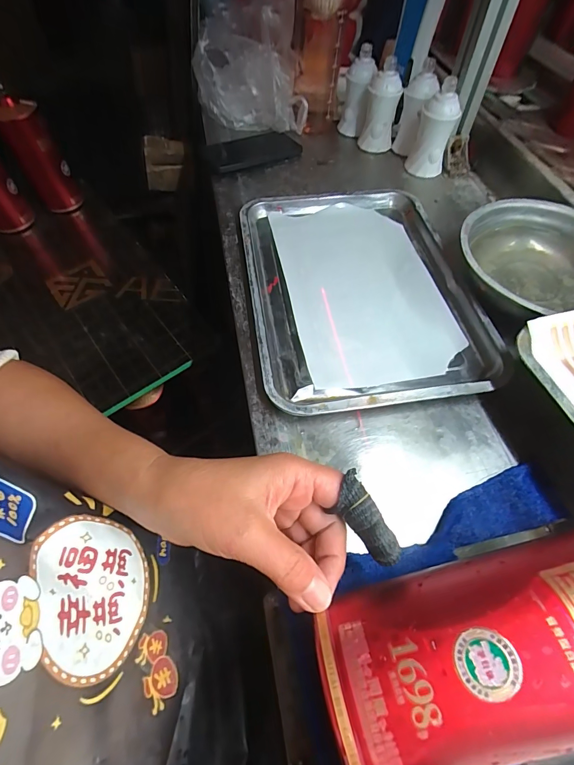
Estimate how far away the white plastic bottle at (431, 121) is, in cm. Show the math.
Edge pixels: (454, 76), (418, 177)
True size ≈ 16.3 cm
Size in pixels = sqrt((454 - 418)^2 + (177 - 76)^2) = 107 px
Focal length ≈ 360 px
Depth = focal length * true size / size in pixels = 360 * 16.3 / 107 = 54.8 cm
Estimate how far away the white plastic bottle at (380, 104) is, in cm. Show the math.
Edge pixels: (393, 54), (371, 153)
True size ≈ 16.6 cm
Size in pixels = sqrt((393 - 371)^2 + (153 - 54)^2) = 101 px
Depth = focal length * true size / size in pixels = 360 * 16.6 / 101 = 59.2 cm
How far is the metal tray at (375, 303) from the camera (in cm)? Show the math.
Edge pixels: (257, 349), (507, 349)
True size ≈ 30.4 cm
Size in pixels = 507 - 257 = 250 px
Depth = focal length * true size / size in pixels = 360 * 30.4 / 250 = 43.8 cm
